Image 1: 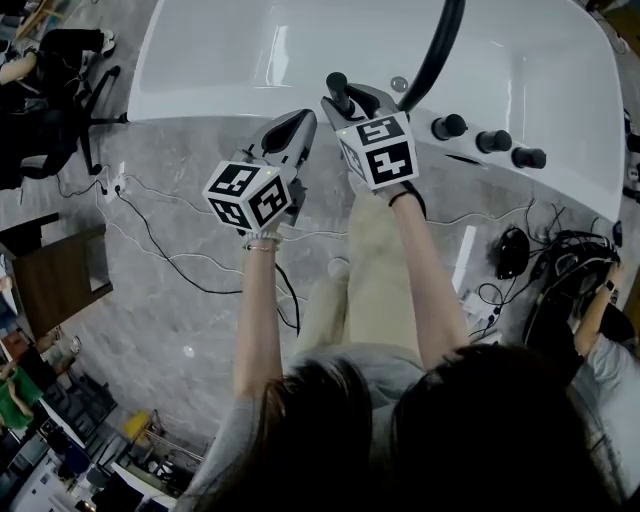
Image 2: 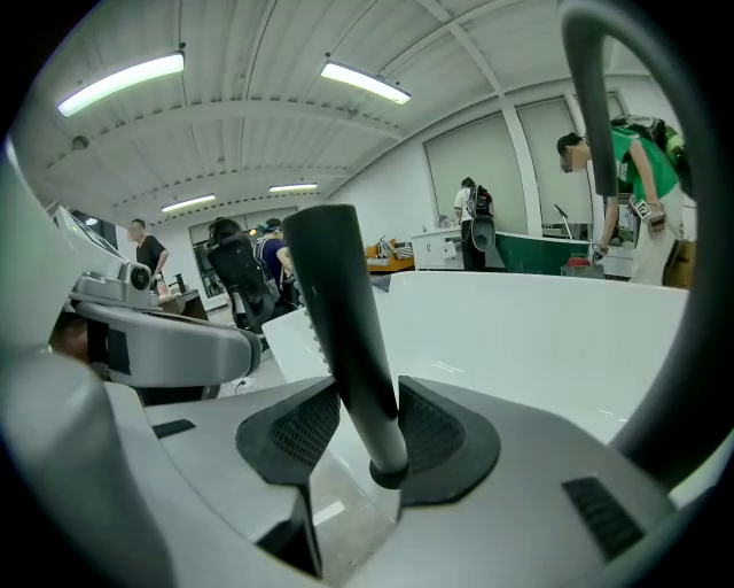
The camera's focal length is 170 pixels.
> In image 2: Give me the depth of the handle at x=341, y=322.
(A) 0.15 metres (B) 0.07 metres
(B)
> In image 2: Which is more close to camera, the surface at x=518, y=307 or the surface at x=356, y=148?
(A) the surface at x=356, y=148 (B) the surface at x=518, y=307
(B)
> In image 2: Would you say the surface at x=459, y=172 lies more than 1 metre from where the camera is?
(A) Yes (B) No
(A)
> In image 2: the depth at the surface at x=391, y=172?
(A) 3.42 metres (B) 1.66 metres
(A)
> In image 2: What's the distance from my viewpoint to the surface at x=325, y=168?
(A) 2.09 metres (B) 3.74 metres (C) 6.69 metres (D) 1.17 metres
(B)
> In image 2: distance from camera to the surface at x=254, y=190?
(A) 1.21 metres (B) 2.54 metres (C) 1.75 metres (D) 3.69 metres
(D)
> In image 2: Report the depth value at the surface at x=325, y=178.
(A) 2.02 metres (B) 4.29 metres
(B)
